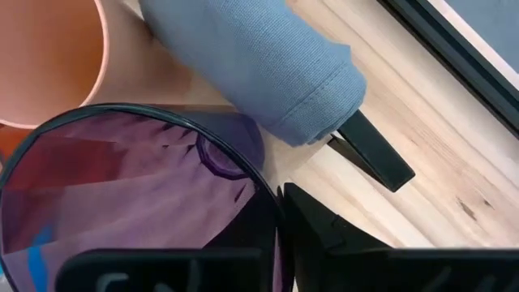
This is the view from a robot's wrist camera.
> how far is the grey cloth @ (285, 74) away from the gripper tips
Tell me briefly.
Close to 47 millimeters.
